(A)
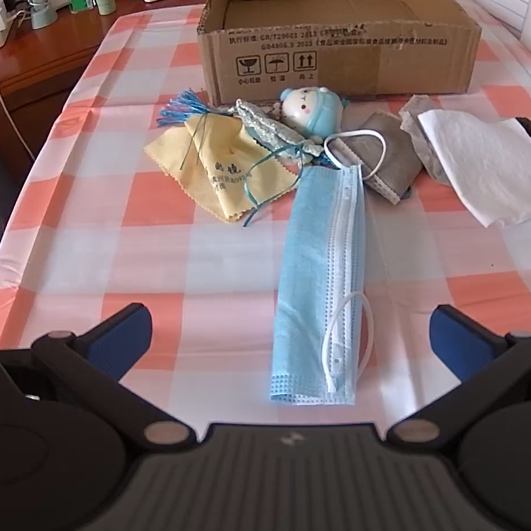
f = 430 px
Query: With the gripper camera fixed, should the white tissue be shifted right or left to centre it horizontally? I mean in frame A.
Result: left
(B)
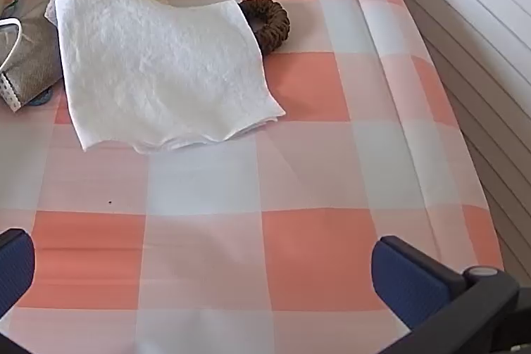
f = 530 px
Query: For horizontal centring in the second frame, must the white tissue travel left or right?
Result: right
